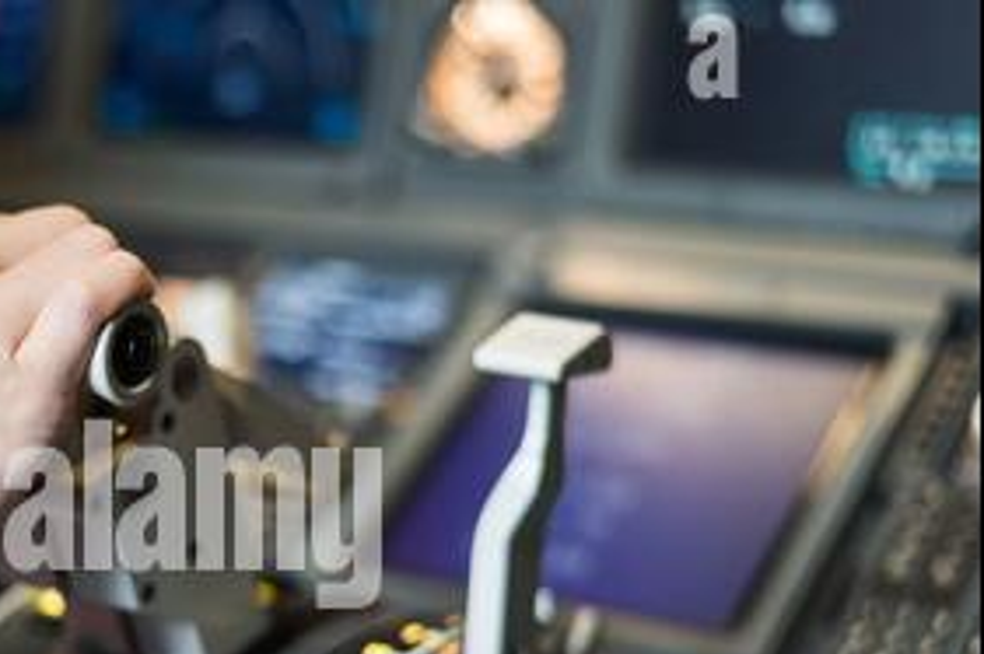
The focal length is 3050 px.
Operator: Okay, and how long is the display screen near (649, 473)? [centimeters] Round it.
Robot: It measures roughly 19 cm.
